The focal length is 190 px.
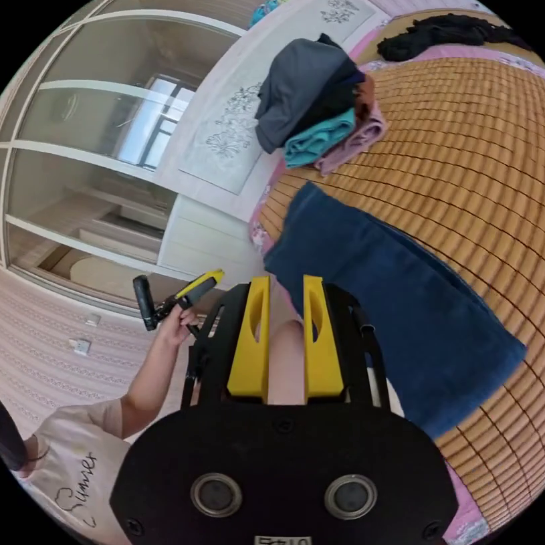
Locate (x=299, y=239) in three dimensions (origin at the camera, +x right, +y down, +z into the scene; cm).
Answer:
(7.3, -9.0, 50.5)

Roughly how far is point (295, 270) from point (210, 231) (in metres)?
0.94

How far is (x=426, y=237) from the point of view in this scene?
0.822ft

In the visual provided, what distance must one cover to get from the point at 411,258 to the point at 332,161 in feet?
1.41

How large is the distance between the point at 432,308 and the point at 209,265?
1378 millimetres

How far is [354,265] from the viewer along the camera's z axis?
1.105 feet

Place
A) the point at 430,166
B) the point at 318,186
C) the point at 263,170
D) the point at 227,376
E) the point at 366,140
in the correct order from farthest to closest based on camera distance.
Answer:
the point at 263,170
the point at 318,186
the point at 366,140
the point at 430,166
the point at 227,376

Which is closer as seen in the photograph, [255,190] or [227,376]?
[227,376]

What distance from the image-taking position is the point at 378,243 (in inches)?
11.95

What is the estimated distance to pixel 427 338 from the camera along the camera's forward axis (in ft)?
0.65

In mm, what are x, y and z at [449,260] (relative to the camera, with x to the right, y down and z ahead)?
(274, -21, 209)

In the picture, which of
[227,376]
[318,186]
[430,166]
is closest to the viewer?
[227,376]

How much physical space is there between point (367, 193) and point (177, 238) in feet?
3.95

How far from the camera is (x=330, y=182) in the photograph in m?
0.53

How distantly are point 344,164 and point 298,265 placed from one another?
1.133 feet

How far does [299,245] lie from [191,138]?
2.753 ft

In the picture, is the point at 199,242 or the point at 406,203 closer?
the point at 406,203

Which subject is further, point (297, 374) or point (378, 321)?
point (297, 374)

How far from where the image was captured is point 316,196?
49.6cm

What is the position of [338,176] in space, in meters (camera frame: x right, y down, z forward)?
(0.193, -0.289, 0.501)

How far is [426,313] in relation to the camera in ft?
0.69

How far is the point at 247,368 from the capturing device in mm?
66

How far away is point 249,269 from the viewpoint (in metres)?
1.49
